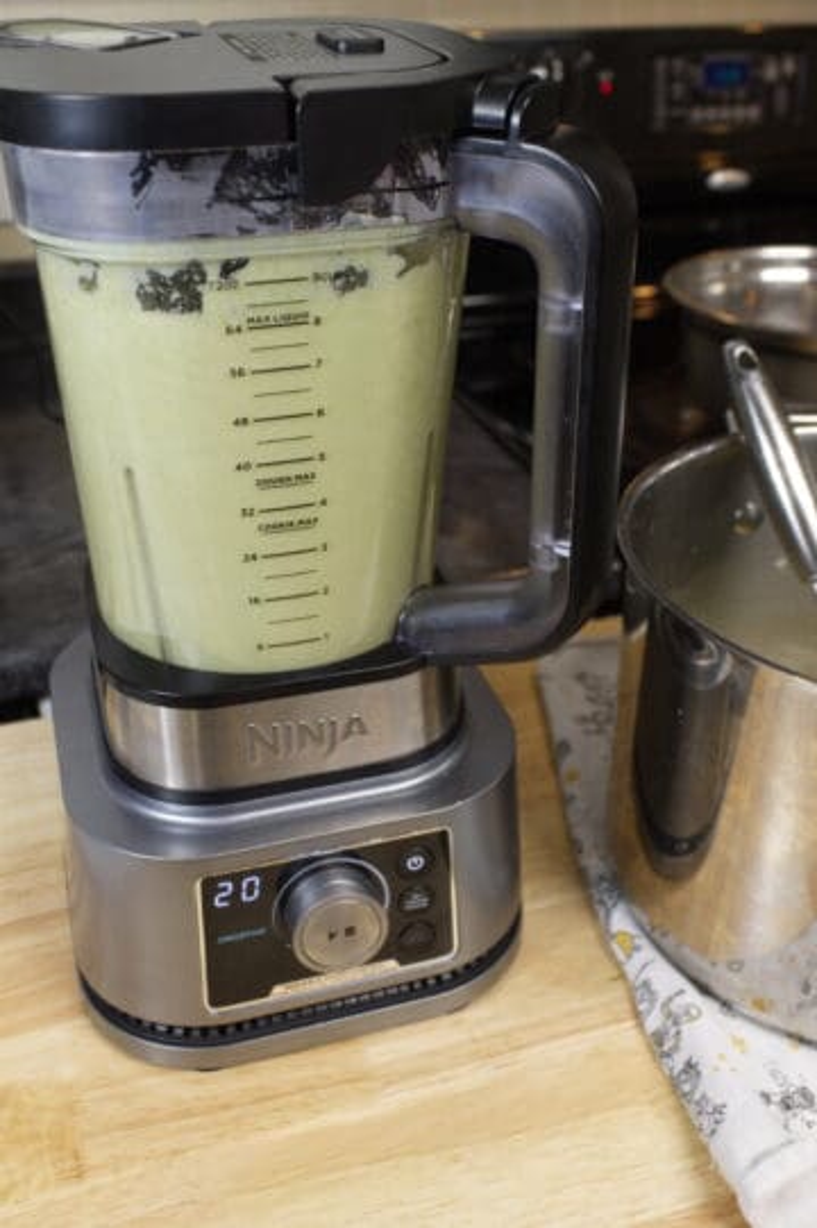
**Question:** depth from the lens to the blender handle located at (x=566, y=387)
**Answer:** 29.4 in

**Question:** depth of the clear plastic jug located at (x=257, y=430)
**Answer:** 29.8 in

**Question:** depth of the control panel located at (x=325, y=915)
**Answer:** 31.7 in

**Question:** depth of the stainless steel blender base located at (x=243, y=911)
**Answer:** 31.8 in

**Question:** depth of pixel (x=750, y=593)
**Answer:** 38.1 in

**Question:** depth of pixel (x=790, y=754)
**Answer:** 30.3 in

